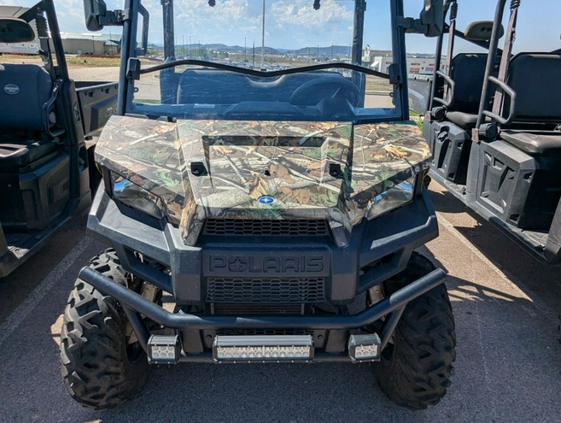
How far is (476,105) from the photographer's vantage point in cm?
577

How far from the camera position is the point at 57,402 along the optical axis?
2.52 metres

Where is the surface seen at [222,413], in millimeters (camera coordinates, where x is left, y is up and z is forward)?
(346, -1191, 2496)

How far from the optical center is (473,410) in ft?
8.51

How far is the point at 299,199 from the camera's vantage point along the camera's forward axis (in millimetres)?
1938

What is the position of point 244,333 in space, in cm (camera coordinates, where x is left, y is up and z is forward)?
(17, -59, 203)

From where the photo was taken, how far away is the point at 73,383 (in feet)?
7.06

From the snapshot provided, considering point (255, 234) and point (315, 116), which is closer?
point (255, 234)

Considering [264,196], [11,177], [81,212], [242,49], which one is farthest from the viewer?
[81,212]

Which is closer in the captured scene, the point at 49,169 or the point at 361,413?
the point at 361,413

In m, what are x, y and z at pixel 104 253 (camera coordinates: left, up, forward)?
(1.03, -0.24, 2.43)

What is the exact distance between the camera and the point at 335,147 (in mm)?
2268

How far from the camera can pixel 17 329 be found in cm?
315

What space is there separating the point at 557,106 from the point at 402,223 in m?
3.12

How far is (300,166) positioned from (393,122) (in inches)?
37.0

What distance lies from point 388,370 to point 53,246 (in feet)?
12.4

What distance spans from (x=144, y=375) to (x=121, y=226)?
1.04 m

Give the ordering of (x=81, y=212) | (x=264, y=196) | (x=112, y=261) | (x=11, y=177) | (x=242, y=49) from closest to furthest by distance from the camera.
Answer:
(x=264, y=196), (x=112, y=261), (x=242, y=49), (x=11, y=177), (x=81, y=212)

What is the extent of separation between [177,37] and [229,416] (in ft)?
8.06

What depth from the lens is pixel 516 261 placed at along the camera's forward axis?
456cm

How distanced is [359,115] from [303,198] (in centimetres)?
104

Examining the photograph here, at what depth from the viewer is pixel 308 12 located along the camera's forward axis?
2783mm

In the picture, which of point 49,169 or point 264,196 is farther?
point 49,169
